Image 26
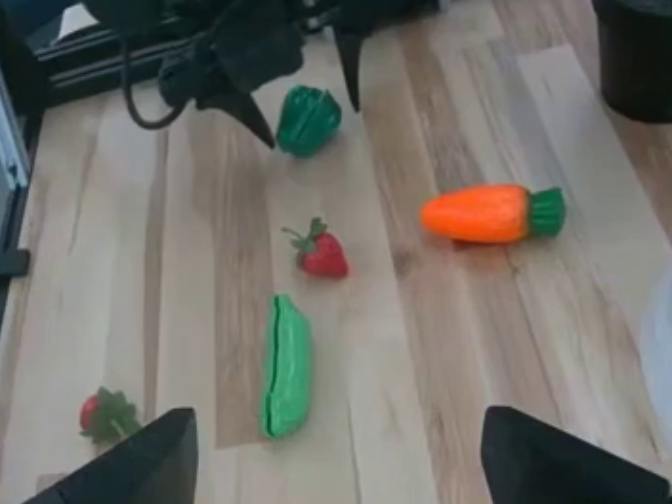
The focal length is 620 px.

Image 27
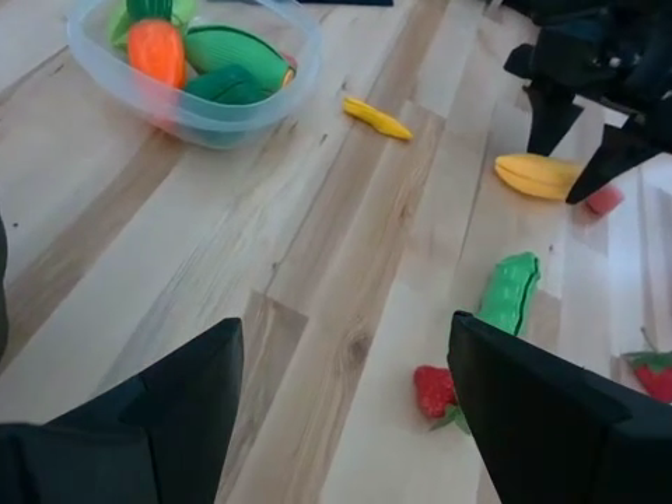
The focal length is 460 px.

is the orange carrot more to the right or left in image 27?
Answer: left
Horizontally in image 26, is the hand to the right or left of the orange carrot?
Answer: left
